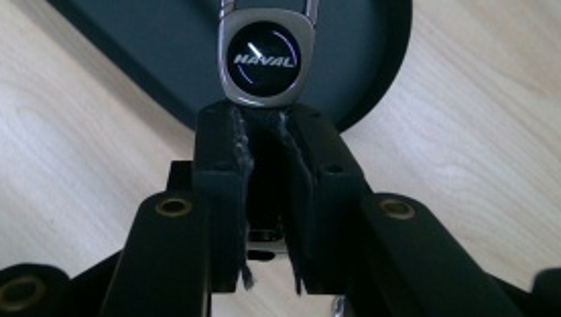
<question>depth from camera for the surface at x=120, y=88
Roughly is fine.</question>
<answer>about 24cm</answer>
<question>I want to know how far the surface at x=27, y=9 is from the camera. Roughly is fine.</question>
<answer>about 23cm</answer>
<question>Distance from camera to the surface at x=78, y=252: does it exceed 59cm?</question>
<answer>nope</answer>
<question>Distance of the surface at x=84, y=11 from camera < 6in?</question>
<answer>nope</answer>
